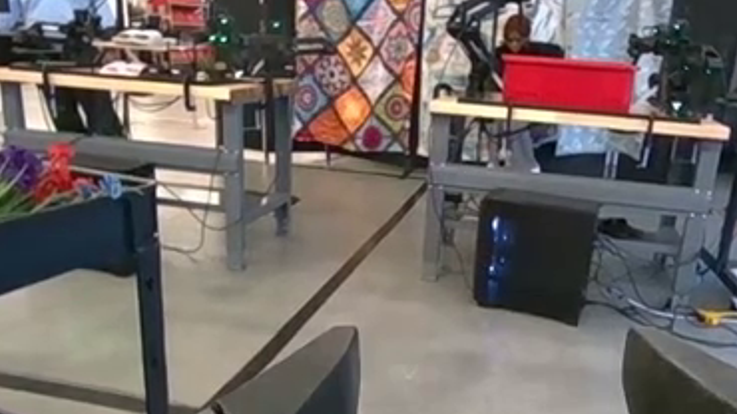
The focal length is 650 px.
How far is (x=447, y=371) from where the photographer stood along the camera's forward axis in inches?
85.15

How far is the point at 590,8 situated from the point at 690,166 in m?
2.288

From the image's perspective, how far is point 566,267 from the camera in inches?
99.44

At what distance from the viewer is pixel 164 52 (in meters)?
2.855

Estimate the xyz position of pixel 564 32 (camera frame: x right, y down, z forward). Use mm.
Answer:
(1445, -1274, 4703)

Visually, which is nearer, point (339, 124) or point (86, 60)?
point (86, 60)

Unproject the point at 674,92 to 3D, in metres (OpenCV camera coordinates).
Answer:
(1.379, -0.517, 2.826)

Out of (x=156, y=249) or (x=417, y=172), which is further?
(x=417, y=172)

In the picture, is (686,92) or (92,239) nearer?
(92,239)

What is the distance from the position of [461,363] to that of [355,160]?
3200mm

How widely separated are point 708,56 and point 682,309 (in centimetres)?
108.8

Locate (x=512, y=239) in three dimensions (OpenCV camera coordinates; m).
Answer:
(0.589, 0.135, 2.579)

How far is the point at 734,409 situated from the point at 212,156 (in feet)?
9.488

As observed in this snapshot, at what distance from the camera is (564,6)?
4663 mm

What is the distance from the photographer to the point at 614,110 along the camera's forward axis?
256.8 centimetres

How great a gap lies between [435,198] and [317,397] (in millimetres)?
2864

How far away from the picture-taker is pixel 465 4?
2.851 meters

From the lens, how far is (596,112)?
2553 millimetres

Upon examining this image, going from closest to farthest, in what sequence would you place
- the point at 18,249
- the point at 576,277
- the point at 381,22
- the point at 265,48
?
1. the point at 18,249
2. the point at 576,277
3. the point at 265,48
4. the point at 381,22

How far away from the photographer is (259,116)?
11.063ft

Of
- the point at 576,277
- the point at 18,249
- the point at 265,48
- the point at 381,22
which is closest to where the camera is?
the point at 18,249

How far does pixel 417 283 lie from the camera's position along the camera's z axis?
2.905 m

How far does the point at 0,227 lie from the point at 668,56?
2.774 metres
